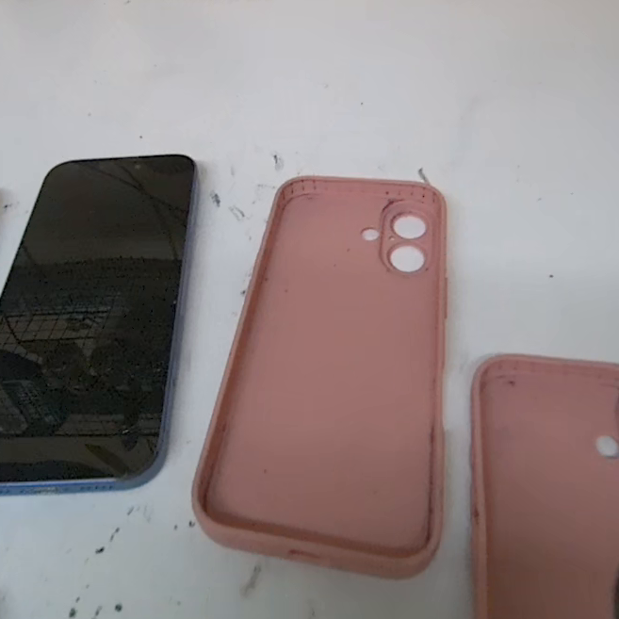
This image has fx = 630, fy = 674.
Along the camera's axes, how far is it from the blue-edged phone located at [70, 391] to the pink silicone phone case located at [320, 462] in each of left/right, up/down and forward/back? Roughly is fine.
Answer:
0.08 m to the right, 0.02 m down, 0.01 m back.
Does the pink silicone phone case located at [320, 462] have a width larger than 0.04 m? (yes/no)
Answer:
Yes.
